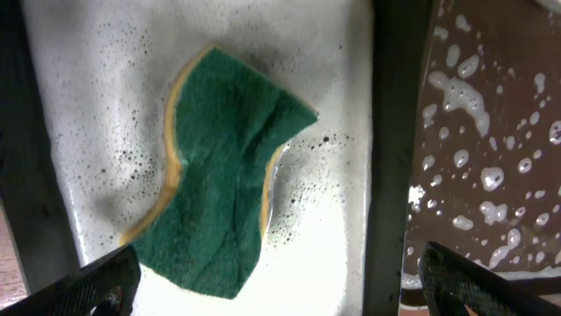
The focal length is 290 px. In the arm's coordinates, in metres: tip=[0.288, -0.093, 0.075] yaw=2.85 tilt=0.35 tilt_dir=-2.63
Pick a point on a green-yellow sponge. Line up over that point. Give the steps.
Green-yellow sponge: at (234, 117)
Where the gripper would land: (251, 196)
Gap right in the image ≈ -0.009 m
Gap up in the image ≈ 0.043 m
Image right, in the arm's axes = (cos(yaw), sin(yaw)) = (cos(2.85), sin(2.85)) = (-0.958, 0.287)
Image up, in the arm's axes = (-sin(yaw), cos(yaw)) = (-0.287, -0.958)
Move = gap right * image right + gap up * image up = -0.009 * (-0.958, 0.287) + 0.043 * (-0.287, -0.958) = (-0.004, -0.044) m
Target = tip + move = (0.288, -0.093) + (-0.004, -0.044) = (0.284, -0.137) m
Length of the move = sqrt((-0.004)^2 + (-0.044)^2) = 0.044 m
Lined up already (within 0.02 m)? 0.044 >= 0.02, so no
